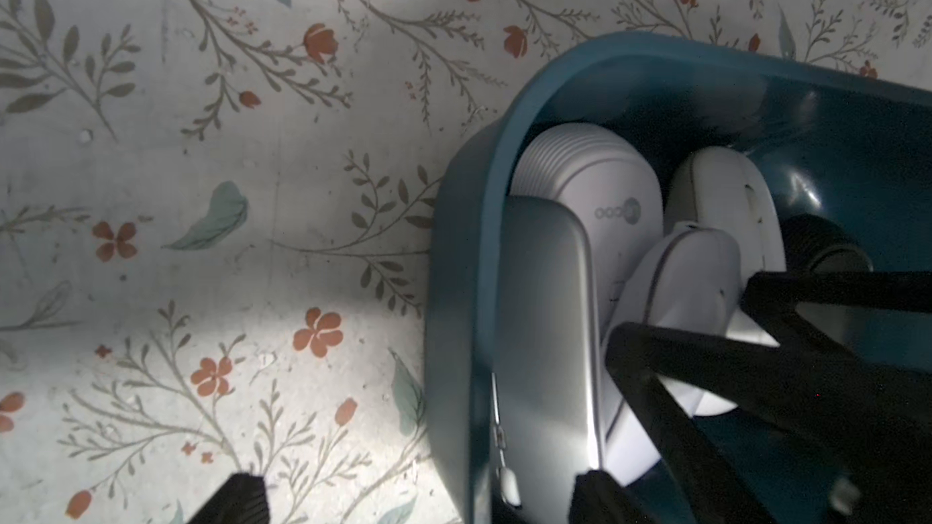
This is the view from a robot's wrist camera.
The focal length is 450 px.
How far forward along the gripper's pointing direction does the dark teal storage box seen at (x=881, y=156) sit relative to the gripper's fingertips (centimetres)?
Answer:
13.2
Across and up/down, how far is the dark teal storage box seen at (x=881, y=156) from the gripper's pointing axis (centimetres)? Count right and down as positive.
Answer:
(+20.9, -2.8)
